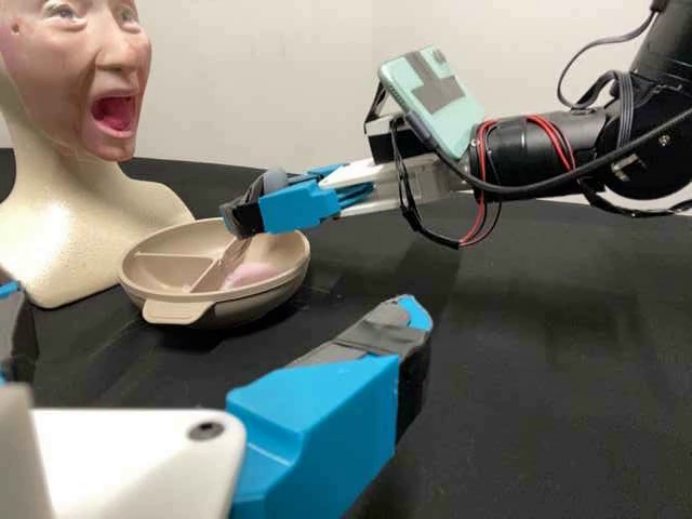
Ranking the bowl at (174, 309) and the spoon at (229, 261) by distance from the camera, which comes out farther? Answer in JSON.
Answer:
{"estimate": "spoon"}
Report the point-to-point distance between the bowl at (174, 309) and the spoon at (229, 261). Use centimetres. Answer in JSON.
Answer:
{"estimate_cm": 12.1}
At what distance from the camera does the surface at (651, 64) appear? Use centimetres. Answer in JSON.
Answer:
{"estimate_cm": 29.3}
For the log: distance between the surface at (204, 245) and the surface at (302, 321)? Use centimetres. Answer in JSON.
Answer:
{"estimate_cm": 16.4}
is the camera less than 10 centimeters away from the surface at (584, 390)
Answer in JSON.
Answer:
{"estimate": false}
